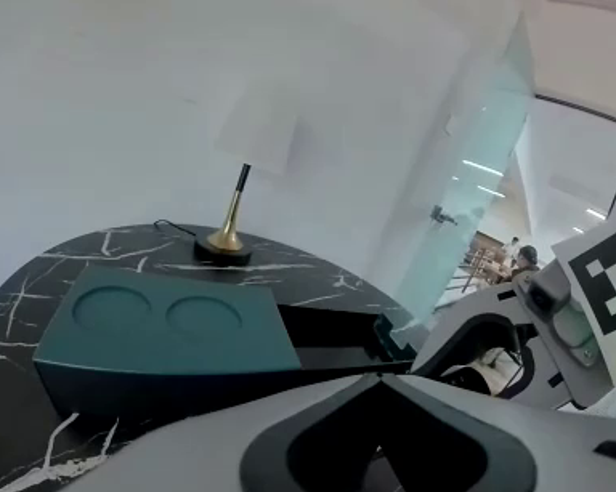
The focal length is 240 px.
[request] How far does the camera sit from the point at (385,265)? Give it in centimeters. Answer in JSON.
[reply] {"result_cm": 115.1}
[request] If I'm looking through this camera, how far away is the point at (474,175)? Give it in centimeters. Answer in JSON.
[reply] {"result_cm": 114.9}
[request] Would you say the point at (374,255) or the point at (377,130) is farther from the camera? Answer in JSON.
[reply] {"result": "point at (374,255)"}
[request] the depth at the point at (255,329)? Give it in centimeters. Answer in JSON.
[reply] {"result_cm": 27.5}
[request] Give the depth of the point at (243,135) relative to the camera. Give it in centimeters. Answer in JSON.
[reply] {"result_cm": 46.4}
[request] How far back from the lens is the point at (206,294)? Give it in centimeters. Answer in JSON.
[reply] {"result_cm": 30.5}
